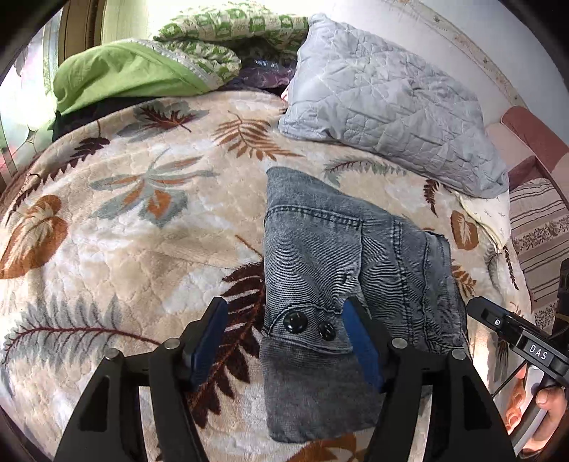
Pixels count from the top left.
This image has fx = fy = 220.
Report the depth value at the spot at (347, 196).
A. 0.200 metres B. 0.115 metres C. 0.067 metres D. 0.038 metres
A.
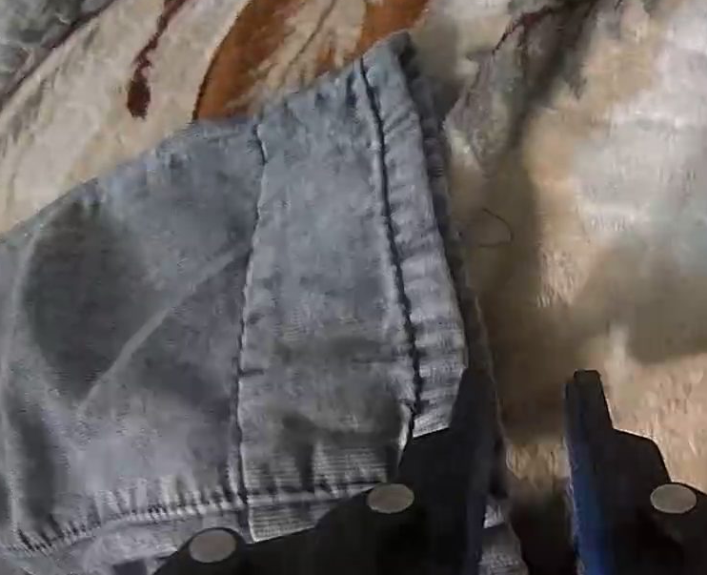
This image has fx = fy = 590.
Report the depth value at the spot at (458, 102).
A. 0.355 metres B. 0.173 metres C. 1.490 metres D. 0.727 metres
B.
